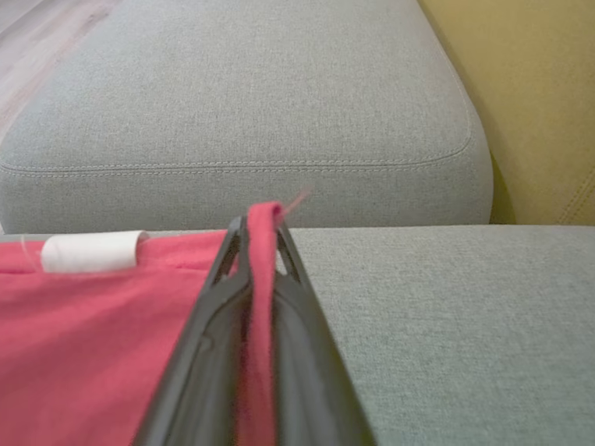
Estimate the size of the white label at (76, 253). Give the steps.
Actual size: about 4.9 cm
Endpoints: (40, 255), (136, 250)
Size in pixels = sqrt((136 - 40)^2 + (255 - 250)^2) = 96 px
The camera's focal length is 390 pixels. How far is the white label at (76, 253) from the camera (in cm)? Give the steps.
Distance from the camera = focal length * actual size / size in pixels = 390 * 4.9 / 96 = 19.9 cm
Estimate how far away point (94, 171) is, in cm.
39.1
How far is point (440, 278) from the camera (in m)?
0.224
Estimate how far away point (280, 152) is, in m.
0.364
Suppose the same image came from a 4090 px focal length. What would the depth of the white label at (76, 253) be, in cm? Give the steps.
Distance from the camera = focal length * actual size / size in pixels = 4090 * 4.9 / 96 = 208.8 cm
